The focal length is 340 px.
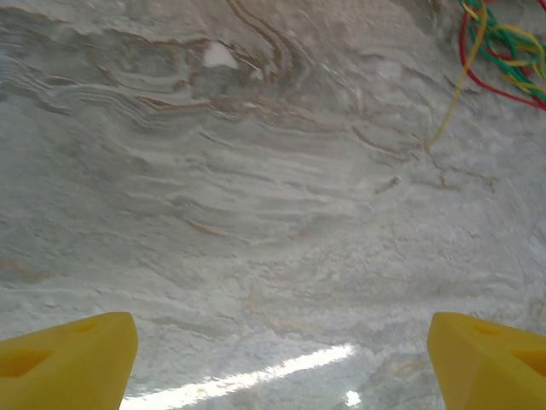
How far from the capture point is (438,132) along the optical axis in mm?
269

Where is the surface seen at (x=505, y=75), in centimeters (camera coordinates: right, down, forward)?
(20.7, -11.8, 30.0)

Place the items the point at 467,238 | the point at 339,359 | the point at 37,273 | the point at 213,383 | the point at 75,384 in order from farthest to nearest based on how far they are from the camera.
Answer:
the point at 467,238
the point at 339,359
the point at 213,383
the point at 37,273
the point at 75,384

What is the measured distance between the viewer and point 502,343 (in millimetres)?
71

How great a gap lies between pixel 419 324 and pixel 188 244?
0.574 feet

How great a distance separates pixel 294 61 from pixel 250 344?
7.52 inches

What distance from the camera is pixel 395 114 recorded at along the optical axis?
0.257 meters

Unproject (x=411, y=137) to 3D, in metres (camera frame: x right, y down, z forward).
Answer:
(0.105, -0.052, 0.259)

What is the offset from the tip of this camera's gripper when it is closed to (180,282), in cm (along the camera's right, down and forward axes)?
(-5.8, 1.0, 10.3)

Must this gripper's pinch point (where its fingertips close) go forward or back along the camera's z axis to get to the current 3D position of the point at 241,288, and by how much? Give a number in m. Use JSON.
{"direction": "forward", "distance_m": 0.113}

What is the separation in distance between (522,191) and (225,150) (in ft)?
0.859

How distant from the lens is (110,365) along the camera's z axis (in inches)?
3.22

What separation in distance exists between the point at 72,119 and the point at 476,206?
0.972ft

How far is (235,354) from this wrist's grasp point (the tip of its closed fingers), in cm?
12.4

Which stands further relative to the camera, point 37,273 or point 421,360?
point 421,360

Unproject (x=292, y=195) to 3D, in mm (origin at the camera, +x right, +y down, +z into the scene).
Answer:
(10, -7, 223)

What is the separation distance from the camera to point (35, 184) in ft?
0.582

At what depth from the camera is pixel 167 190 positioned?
0.199 meters

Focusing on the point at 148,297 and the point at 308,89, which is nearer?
the point at 148,297

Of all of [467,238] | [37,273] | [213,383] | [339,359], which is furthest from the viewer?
[467,238]

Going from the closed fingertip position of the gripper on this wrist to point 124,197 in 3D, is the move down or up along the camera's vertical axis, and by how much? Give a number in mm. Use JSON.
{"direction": "up", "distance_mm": 39}

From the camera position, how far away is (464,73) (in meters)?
0.285

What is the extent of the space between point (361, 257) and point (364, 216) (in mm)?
29

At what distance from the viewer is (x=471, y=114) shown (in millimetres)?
282

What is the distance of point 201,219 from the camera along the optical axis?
203 millimetres

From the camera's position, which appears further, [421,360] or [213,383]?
[421,360]
